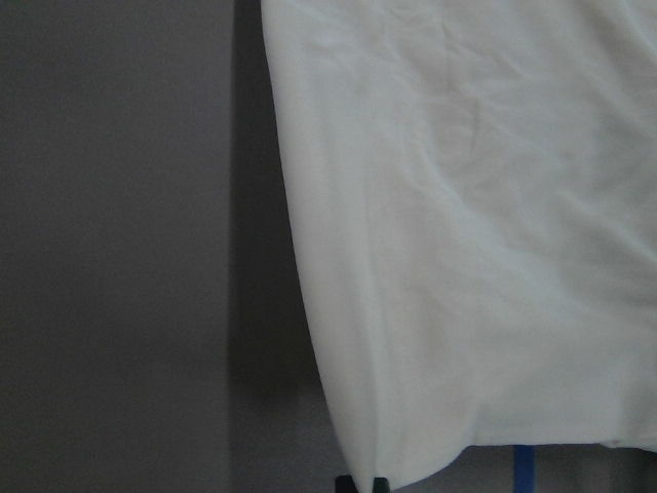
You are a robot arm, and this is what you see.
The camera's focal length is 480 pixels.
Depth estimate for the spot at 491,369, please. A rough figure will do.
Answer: 199 mm.
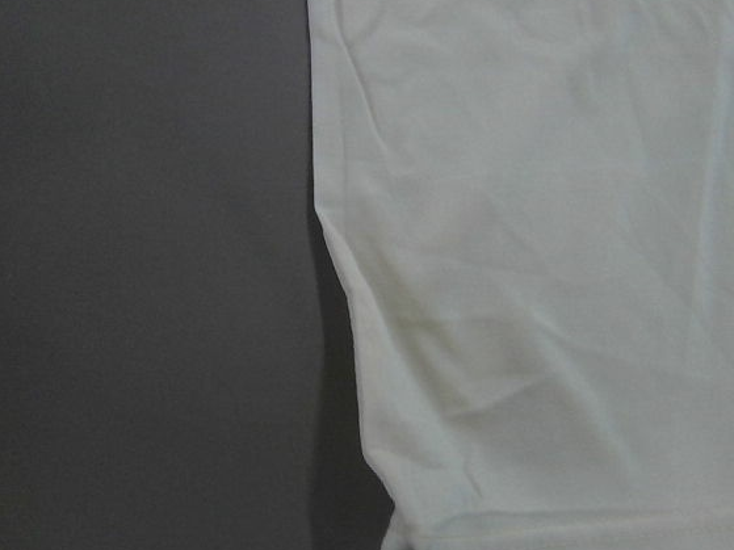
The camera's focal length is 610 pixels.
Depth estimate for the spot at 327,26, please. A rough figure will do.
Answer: 202 mm.
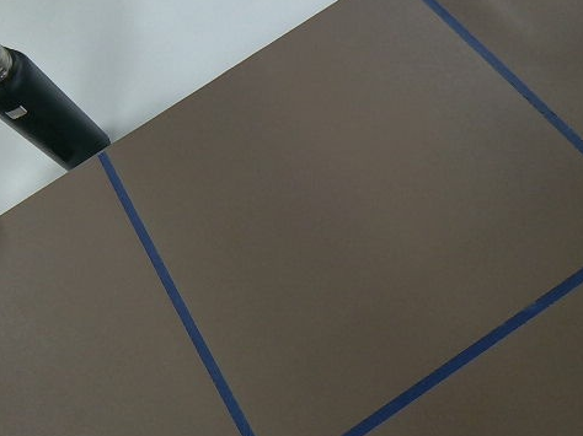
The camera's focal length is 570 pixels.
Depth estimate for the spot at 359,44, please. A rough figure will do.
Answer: 628 mm.
